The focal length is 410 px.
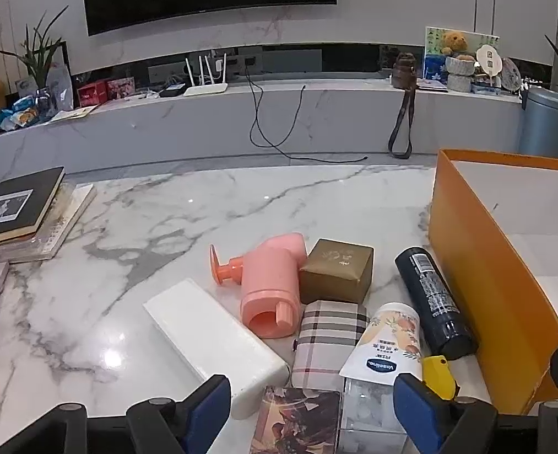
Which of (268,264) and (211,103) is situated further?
(211,103)

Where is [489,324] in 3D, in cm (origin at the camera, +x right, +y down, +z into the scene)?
(17.1, 7.6, 29.7)

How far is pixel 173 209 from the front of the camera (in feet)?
1.979

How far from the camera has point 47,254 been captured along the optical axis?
51.4 centimetres

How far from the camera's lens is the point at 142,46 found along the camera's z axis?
1.896 meters

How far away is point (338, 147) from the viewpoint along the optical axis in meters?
1.862

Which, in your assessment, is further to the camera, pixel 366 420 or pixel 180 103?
pixel 180 103

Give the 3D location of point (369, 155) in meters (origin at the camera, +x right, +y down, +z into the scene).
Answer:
(0.404, -0.332, 1.831)

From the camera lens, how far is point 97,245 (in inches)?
21.10

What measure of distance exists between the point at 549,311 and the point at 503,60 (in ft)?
6.689

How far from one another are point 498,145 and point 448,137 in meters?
0.267

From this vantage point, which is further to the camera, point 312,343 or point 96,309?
point 96,309

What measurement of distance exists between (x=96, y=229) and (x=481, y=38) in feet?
6.421

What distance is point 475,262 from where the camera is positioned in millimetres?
332

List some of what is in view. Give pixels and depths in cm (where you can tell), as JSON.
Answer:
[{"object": "picture card box", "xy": [293, 438], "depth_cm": 25.1}, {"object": "white block", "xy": [213, 341], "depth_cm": 32.7}, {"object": "dark can", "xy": [436, 303], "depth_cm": 34.6}, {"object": "clear box", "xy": [373, 424]}, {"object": "lotion tube", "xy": [386, 341], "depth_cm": 29.7}, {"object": "marble table", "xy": [177, 214], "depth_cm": 58.9}]

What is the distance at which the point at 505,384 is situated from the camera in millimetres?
258

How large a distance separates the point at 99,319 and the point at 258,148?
1554 mm

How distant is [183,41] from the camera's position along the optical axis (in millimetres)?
1887
